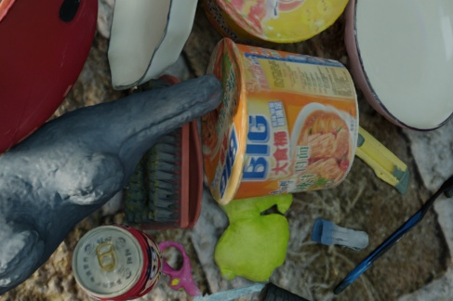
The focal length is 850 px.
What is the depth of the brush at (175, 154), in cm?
79.9
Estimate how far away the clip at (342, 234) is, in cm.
85.0
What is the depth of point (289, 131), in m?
0.728
